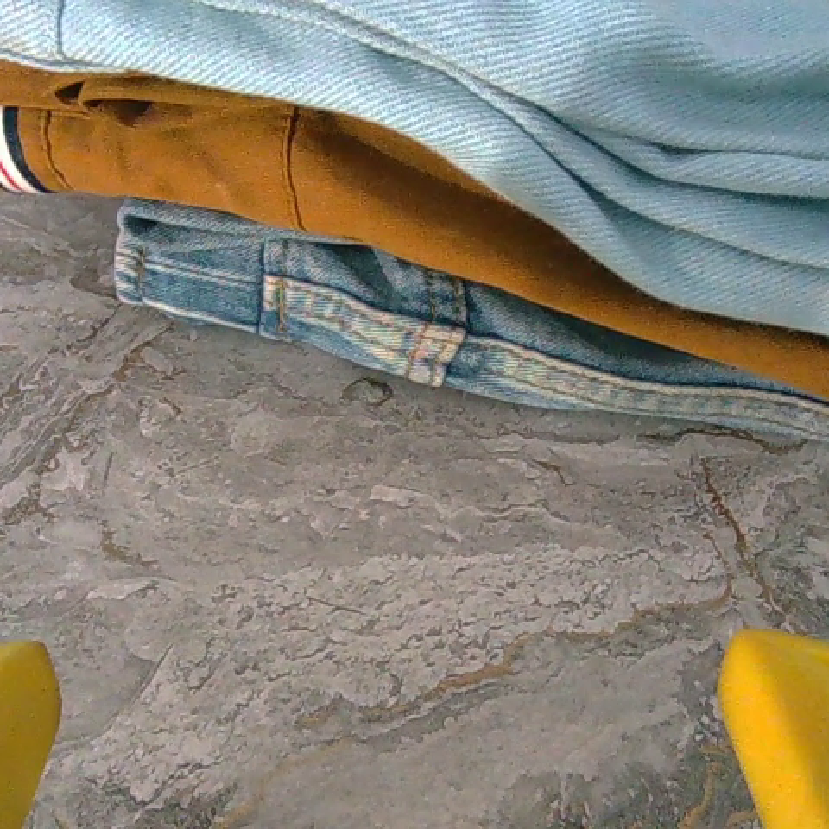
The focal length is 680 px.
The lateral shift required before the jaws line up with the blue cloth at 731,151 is 6.4 cm to the right.
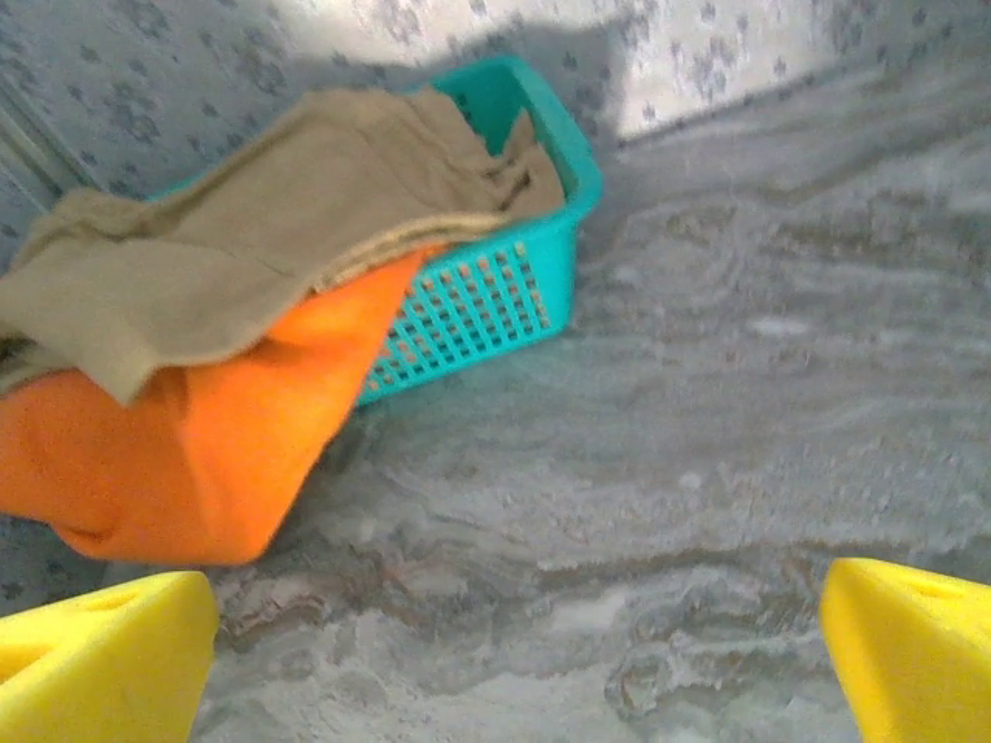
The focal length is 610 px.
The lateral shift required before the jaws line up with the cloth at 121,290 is 20.3 cm to the left.
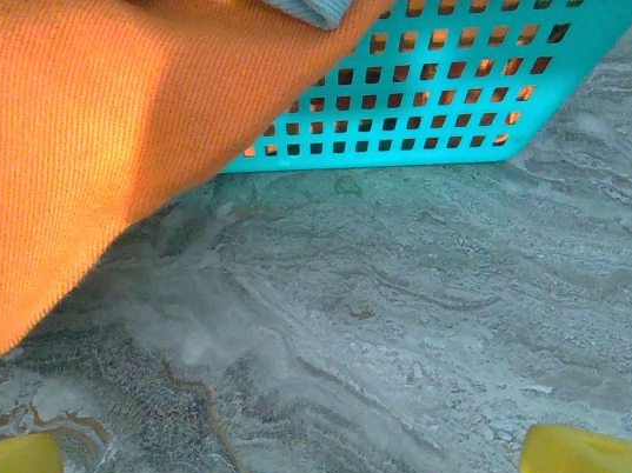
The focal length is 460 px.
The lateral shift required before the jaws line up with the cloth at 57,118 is 5.8 cm to the left.
